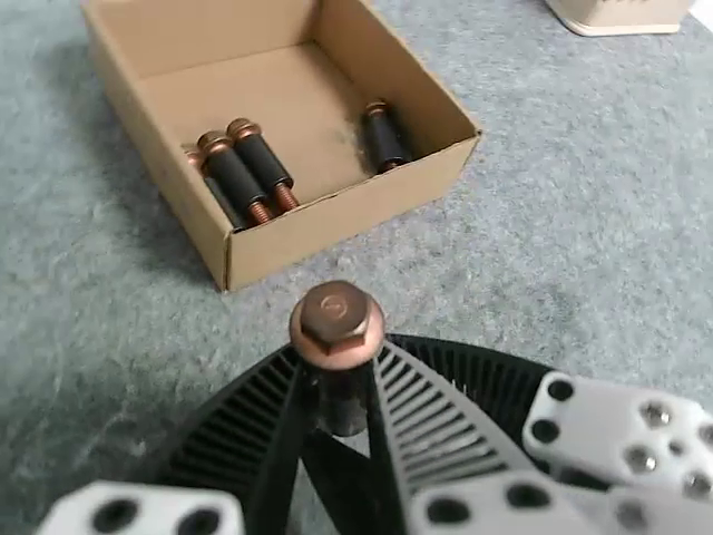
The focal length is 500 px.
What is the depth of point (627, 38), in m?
0.466
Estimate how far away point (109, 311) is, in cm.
22.4
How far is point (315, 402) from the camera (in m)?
0.121
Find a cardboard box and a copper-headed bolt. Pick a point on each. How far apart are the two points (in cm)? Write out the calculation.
Cardboard box: at (347, 217), depth ≈ 25.0 cm
Copper-headed bolt: at (337, 321), depth ≈ 10.1 cm
Difference across the image ≈ 3.5 cm
Depth difference = 25.0 − 10.1 = 14.9 cm
Distance = √(difference across the image² + depth difference²) = √(3.5² + 14.9²) = 15.3 cm
